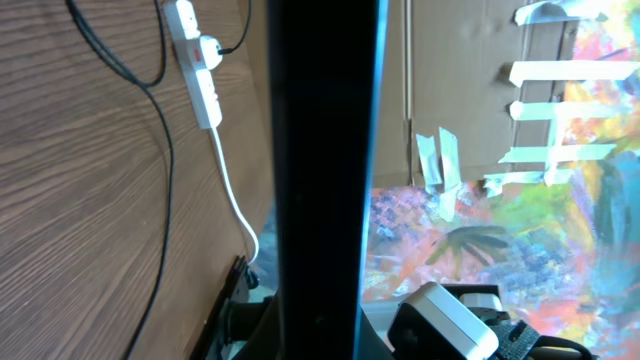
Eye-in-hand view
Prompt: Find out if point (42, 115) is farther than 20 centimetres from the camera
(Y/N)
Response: Y

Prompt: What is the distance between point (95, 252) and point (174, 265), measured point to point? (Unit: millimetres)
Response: about 146 millimetres

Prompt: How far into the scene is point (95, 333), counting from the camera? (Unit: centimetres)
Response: about 32.0 centimetres

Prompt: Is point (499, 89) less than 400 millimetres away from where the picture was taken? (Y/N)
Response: N

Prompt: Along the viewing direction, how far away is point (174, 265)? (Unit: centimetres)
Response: about 46.5 centimetres

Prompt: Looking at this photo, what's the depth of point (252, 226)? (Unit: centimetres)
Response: about 80.4 centimetres

